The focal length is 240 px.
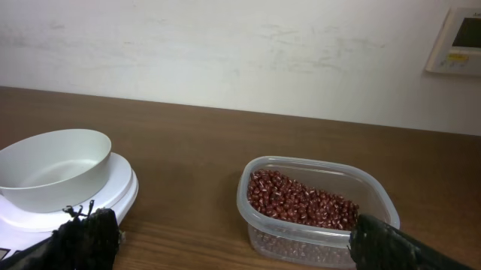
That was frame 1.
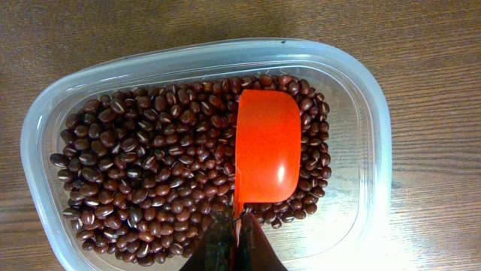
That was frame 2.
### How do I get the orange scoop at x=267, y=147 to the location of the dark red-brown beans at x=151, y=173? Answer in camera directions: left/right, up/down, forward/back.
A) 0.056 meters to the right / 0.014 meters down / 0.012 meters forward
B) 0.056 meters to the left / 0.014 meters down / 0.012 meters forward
B)

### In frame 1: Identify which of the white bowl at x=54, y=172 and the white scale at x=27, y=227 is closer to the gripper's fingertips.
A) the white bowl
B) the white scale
B)

